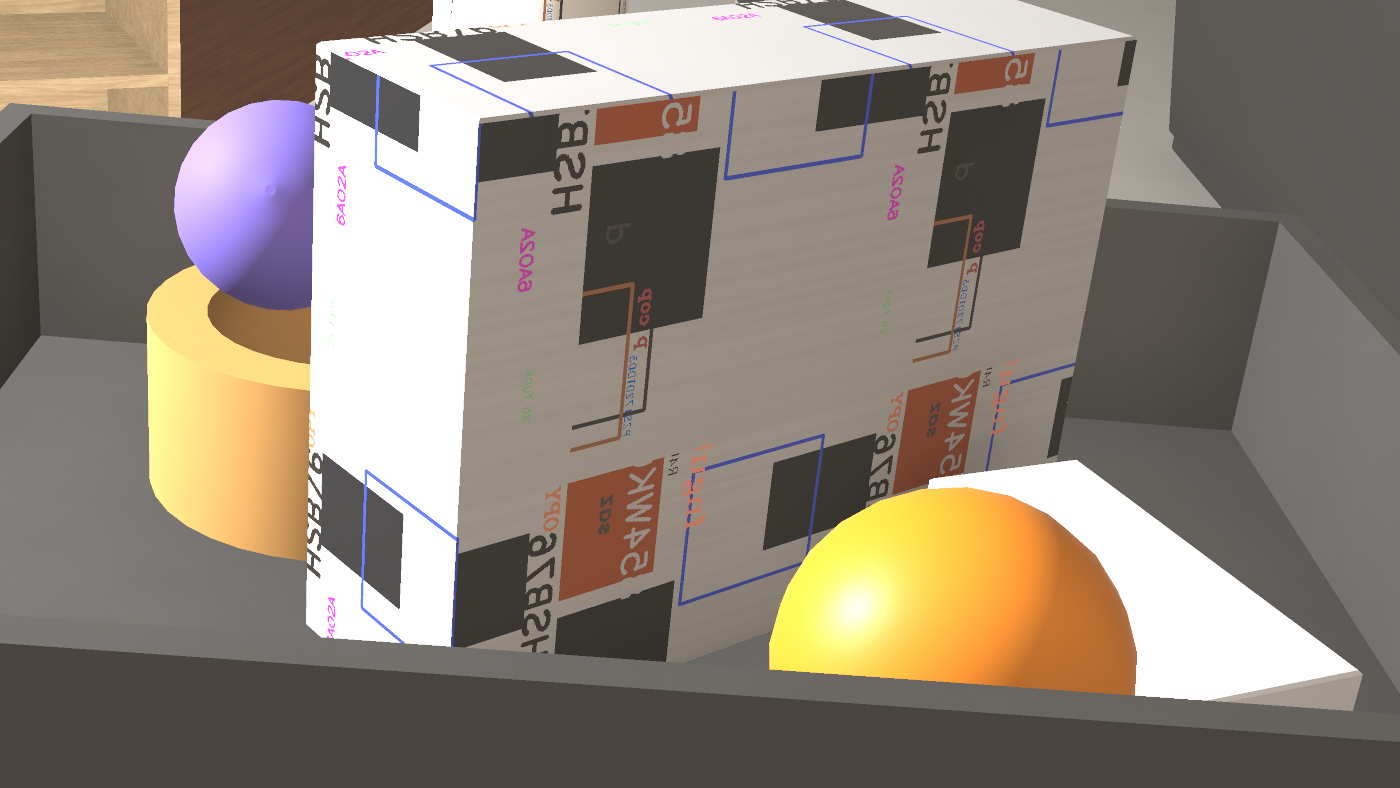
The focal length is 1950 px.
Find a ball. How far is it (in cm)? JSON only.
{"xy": [252, 204], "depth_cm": 50.0}
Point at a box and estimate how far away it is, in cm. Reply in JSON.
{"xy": [681, 303], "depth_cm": 42.4}
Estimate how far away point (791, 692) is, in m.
0.331
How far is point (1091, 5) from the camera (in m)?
1.248
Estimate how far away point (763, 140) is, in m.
0.422
